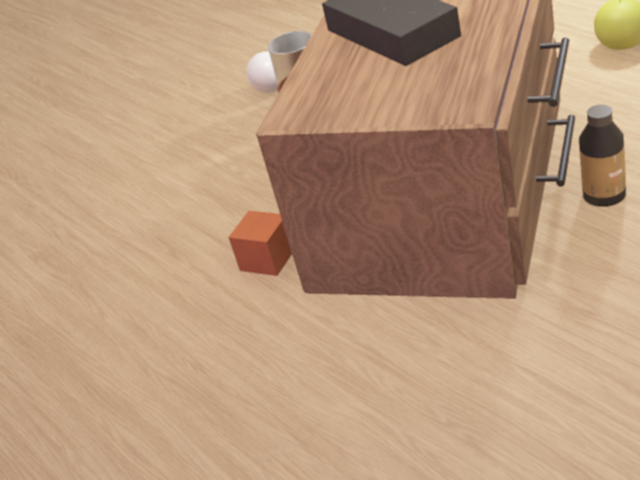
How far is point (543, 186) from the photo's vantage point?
4.291 ft

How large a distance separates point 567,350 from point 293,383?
12.02 inches

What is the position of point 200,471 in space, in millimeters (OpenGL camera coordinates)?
(-127, -245, -1076)

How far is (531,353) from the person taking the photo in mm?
1106

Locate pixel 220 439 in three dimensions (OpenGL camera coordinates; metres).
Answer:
(-0.108, -0.217, -1.106)

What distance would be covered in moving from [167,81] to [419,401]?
3.095 feet

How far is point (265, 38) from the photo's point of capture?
1871 millimetres

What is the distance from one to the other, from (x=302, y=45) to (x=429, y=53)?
0.463 meters

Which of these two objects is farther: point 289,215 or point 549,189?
point 549,189

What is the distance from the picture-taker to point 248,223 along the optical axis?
4.316 ft

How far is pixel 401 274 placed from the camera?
1.204 metres

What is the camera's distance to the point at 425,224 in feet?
3.756

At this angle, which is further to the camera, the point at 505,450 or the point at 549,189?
the point at 549,189

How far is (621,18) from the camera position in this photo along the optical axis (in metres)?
1.514

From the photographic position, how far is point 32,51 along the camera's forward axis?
2.059m

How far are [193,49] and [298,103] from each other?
0.790 m

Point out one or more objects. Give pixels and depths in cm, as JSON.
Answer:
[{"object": "ball", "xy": [261, 73], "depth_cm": 165.8}, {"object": "box", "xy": [394, 26], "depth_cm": 117.9}]

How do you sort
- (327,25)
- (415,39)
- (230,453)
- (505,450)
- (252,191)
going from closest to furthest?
(505,450) → (230,453) → (415,39) → (327,25) → (252,191)
